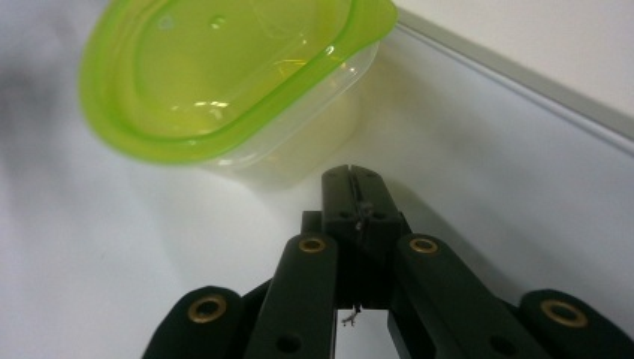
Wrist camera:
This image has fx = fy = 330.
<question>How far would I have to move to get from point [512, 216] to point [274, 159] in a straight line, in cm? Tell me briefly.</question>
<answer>I'd say 9.9 cm.</answer>
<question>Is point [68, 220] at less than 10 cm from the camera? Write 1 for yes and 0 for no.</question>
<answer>0</answer>
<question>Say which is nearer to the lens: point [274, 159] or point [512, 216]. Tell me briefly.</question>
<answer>That would be point [512, 216].</answer>
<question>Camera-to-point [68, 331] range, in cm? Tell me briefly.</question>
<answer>Estimated at 14.4 cm.</answer>
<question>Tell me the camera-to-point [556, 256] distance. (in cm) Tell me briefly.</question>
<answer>About 10.5 cm.</answer>
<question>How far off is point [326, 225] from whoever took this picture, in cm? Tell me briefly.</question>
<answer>7.8 cm or so.</answer>
